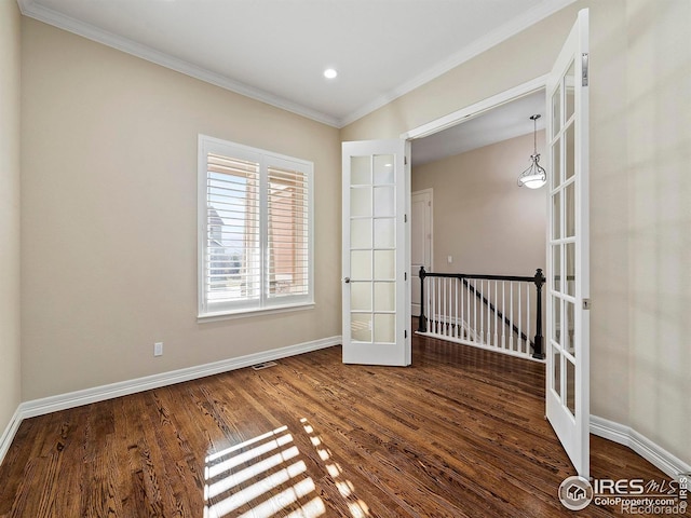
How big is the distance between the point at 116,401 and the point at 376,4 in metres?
3.65

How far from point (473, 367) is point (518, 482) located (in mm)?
1794

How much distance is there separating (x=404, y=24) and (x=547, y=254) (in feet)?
6.83

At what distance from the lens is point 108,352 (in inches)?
102

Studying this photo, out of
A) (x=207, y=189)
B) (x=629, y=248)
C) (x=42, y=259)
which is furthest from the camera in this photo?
(x=207, y=189)

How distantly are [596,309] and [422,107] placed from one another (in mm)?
2375

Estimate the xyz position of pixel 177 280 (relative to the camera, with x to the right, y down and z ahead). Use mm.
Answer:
(-1561, 196, 2955)

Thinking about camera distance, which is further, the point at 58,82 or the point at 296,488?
the point at 58,82

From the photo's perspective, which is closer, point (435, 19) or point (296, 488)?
point (296, 488)

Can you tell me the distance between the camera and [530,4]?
2.31 meters

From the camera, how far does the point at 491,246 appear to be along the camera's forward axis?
17.1 feet

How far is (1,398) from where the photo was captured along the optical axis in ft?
6.01

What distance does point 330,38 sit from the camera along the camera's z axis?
2672mm

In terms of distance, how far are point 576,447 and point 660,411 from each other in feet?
1.89

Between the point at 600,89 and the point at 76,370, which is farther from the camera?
the point at 76,370

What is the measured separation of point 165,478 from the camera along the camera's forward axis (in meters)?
1.65

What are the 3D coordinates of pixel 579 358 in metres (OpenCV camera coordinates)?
(1.18, 0.51, 1.61)

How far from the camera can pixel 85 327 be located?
8.18 feet

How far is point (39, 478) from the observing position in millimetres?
1648

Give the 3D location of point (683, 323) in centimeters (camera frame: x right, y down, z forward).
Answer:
(175, 33, 165)

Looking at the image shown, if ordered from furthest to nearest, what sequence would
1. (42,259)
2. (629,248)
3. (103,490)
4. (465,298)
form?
(465,298), (42,259), (629,248), (103,490)

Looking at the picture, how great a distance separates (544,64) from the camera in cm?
234

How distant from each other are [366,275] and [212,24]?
8.55 feet
